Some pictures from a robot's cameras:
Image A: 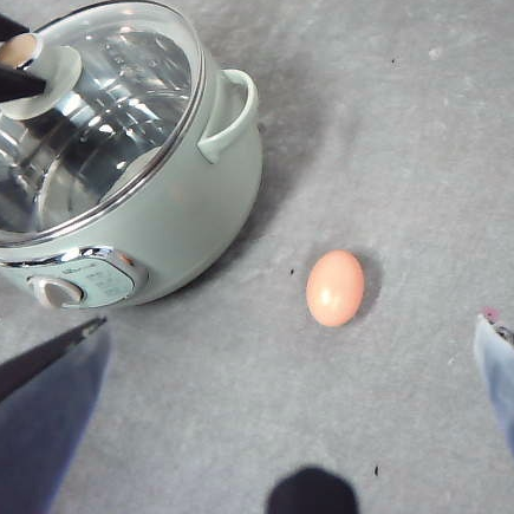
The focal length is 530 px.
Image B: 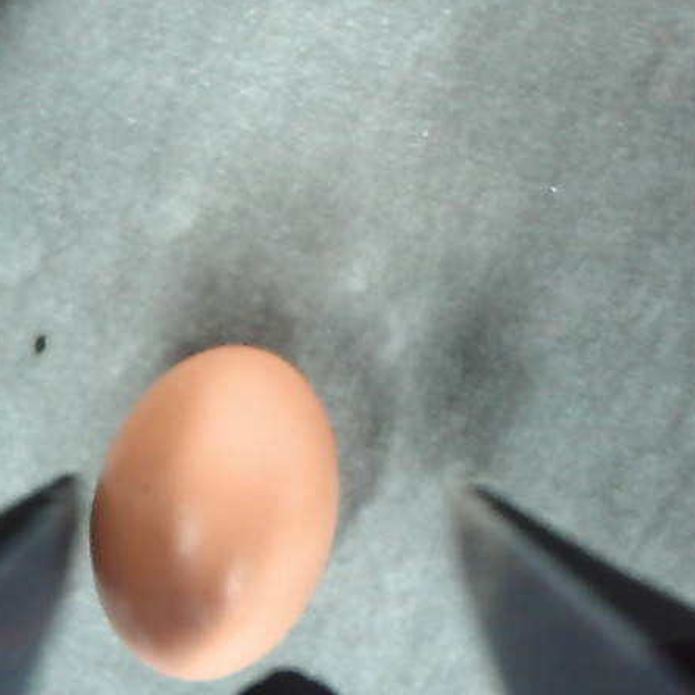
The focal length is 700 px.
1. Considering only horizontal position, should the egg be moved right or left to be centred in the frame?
right
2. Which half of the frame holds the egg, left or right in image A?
right
